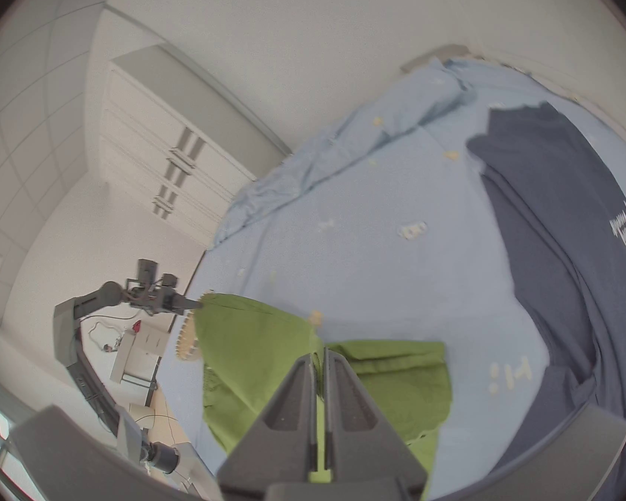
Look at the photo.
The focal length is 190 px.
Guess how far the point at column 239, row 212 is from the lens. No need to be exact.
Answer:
The point at column 239, row 212 sits about 98 centimeters away.
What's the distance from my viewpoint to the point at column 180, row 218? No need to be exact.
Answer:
The point at column 180, row 218 sits about 196 centimeters away.
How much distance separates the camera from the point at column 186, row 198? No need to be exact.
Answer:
Roughly 166 centimeters from the viewpoint.
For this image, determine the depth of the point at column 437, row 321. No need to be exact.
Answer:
Somewhere near 21 centimeters.
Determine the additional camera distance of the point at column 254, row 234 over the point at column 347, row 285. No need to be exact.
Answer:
It's 46 centimeters deeper.
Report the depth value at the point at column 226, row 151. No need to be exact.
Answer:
Depth: 121 centimeters.
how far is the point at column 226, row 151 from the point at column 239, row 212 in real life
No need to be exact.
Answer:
About 59 centimeters apart.
